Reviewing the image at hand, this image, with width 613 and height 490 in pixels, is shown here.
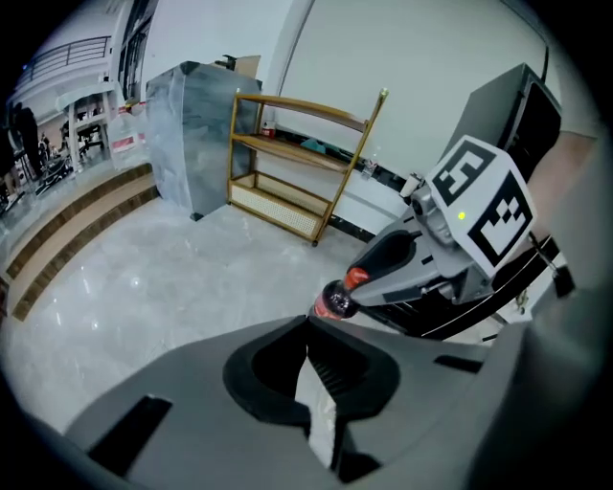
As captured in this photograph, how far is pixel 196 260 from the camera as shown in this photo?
59.6 cm

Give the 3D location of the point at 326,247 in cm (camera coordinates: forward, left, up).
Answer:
(91.8, -12.8, -1.5)

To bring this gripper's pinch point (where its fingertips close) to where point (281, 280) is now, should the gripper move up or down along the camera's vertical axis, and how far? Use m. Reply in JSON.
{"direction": "down", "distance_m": 0.115}

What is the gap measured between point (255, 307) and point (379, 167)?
1173 millimetres

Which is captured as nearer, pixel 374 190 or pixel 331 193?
pixel 374 190

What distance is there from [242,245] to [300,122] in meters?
0.939

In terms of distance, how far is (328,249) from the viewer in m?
0.910

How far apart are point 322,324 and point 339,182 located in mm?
960

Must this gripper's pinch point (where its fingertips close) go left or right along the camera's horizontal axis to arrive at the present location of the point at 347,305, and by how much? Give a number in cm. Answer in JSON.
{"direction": "right", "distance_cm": 4.3}

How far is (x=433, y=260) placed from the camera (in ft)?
0.328

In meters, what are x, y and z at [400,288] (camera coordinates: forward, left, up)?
(0.117, -0.087, -0.040)

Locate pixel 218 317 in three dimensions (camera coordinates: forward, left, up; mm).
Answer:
(467, 330, -274)

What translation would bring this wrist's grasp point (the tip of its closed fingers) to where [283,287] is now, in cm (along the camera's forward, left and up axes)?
(53.1, 10.9, -14.1)

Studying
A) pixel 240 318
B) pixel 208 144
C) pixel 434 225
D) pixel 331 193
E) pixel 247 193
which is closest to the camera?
pixel 434 225

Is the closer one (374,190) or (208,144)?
(208,144)

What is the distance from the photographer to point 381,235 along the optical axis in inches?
6.89

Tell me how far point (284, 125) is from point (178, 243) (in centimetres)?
106.1

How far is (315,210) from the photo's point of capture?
41.83 inches

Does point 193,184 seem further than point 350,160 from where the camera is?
No

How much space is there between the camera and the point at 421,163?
0.764 meters

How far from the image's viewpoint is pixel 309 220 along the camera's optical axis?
792mm

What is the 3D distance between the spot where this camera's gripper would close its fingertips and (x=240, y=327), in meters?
0.503

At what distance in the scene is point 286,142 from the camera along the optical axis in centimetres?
84.2

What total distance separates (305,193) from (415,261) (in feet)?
3.233

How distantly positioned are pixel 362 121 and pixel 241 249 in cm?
80.3

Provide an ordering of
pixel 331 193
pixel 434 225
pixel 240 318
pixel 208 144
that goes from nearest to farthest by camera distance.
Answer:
pixel 434 225, pixel 240 318, pixel 208 144, pixel 331 193

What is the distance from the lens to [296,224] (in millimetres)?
840
